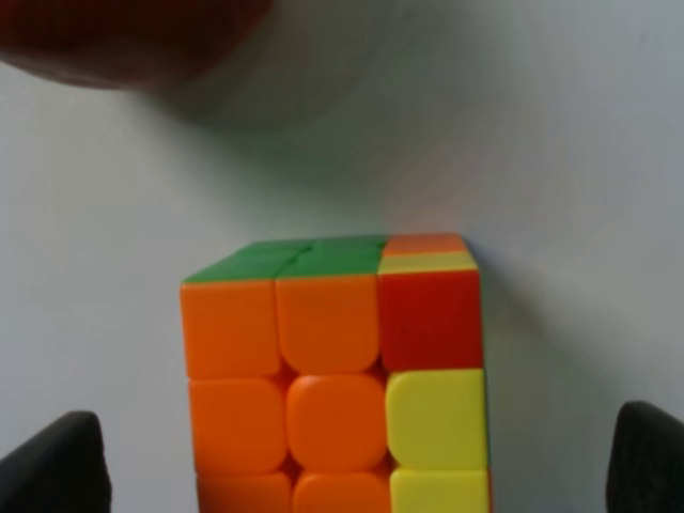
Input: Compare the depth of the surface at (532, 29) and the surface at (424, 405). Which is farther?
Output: The surface at (532, 29)
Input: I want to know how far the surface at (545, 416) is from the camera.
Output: 17.0 centimeters
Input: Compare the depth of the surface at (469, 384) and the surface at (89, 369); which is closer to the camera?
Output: The surface at (469, 384)
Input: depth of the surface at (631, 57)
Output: 15.5 centimeters
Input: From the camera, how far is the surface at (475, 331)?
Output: 11.3 centimeters
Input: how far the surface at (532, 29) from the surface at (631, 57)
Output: 2.4 centimeters
